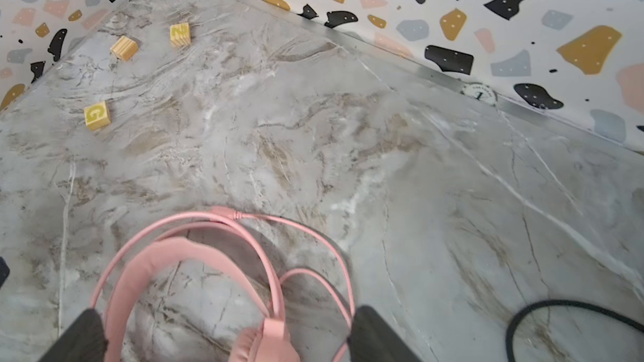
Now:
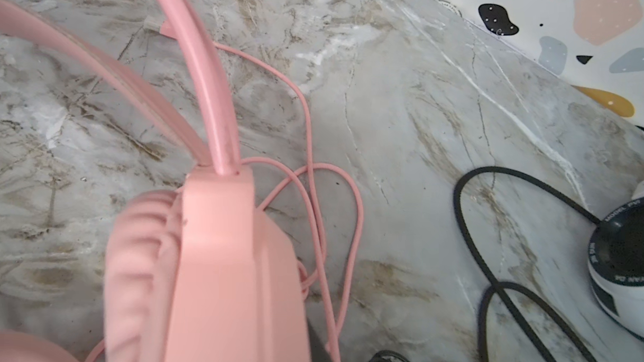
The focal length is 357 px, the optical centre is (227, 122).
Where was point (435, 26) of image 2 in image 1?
[467, 128]
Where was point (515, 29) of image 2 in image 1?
[559, 104]
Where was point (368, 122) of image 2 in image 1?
[408, 271]
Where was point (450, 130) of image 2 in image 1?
[495, 261]
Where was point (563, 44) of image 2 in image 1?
[618, 116]
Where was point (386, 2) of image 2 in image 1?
[411, 114]
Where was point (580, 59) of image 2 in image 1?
[642, 129]
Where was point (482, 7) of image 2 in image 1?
[517, 86]
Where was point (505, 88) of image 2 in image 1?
[553, 190]
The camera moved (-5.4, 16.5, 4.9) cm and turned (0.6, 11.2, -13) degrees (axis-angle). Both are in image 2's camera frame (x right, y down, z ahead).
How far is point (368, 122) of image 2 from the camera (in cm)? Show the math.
In image 1: (408, 271)
Lens distortion: small, but non-square pixels can throw off triangulation
Depth ~ 31.4 cm
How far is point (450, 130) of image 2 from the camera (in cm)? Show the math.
In image 1: (495, 261)
Lens distortion: small, but non-square pixels can throw off triangulation
Depth ~ 32.3 cm
